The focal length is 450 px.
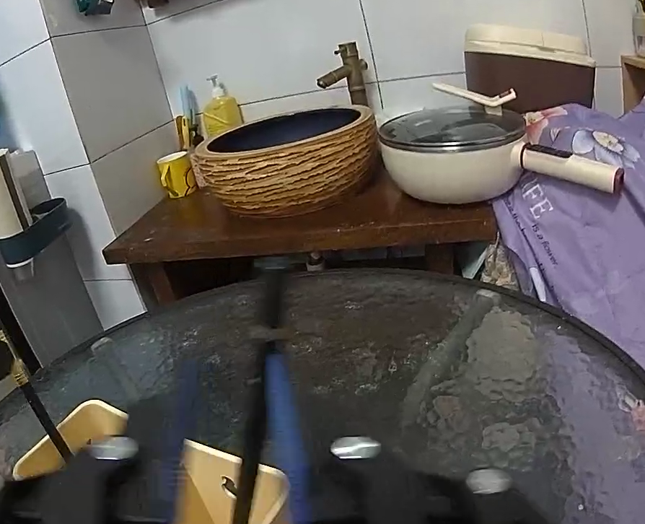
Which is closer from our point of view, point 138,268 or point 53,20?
point 53,20

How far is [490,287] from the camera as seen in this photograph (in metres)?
0.542

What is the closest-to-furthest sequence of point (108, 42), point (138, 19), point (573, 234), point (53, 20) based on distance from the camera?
point (573, 234) → point (53, 20) → point (108, 42) → point (138, 19)

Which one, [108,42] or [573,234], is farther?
[108,42]

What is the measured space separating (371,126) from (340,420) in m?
0.610

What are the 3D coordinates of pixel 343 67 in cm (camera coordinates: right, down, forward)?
(6.2, -45.0, 97.1)

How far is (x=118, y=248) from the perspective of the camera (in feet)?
2.883

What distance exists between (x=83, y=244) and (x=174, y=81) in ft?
1.749

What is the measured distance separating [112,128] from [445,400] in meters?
0.926

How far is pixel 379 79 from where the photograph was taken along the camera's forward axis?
3.482 ft

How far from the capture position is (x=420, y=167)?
71.9cm

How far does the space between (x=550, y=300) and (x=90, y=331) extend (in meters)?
1.068

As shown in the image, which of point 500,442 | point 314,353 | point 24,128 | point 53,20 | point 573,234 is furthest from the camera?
point 24,128

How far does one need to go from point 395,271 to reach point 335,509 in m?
0.561

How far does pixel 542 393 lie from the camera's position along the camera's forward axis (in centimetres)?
37.6

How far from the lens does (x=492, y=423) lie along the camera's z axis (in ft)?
1.184

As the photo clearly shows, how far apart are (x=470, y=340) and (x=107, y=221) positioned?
0.818 metres

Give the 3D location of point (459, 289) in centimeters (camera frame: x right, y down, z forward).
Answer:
(17.7, 3.6, 55.2)

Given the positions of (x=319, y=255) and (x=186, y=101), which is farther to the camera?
(x=186, y=101)

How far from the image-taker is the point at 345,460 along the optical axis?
7.8cm

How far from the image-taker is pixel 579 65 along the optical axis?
0.745 metres

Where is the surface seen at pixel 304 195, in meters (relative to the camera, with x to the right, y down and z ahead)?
(-0.031, -0.121, 0.804)

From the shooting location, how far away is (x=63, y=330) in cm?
95.3
